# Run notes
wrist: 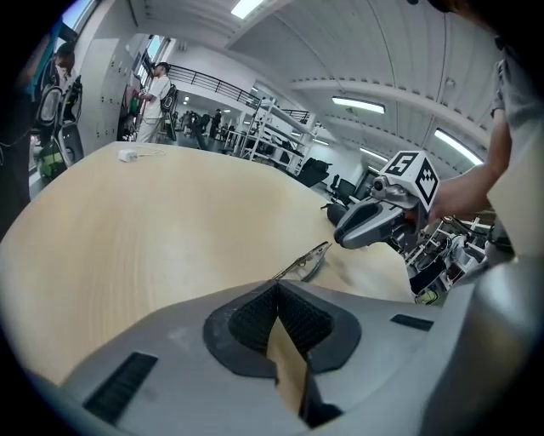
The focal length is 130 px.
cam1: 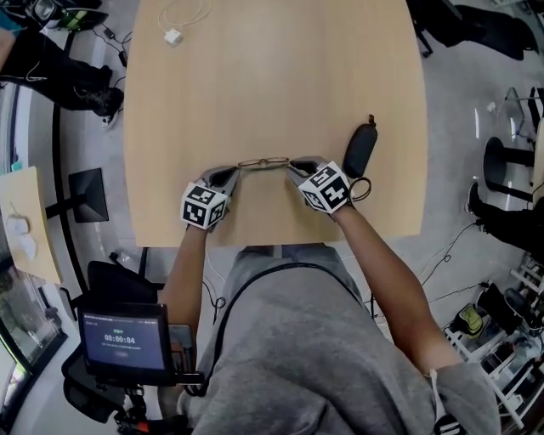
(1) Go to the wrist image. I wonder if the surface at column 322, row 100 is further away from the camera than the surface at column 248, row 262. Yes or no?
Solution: yes
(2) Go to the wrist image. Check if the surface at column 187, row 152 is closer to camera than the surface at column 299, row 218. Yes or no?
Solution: no
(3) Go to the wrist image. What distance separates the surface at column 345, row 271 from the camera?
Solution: 8.6 inches
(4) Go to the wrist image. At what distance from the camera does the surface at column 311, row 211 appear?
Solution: 17.2 inches
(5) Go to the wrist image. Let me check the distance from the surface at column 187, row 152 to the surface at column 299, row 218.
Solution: 21.4 inches
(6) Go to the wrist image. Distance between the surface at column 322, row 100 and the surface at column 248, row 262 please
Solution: 182.8 inches
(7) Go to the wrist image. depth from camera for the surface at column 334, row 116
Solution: 140.3 inches
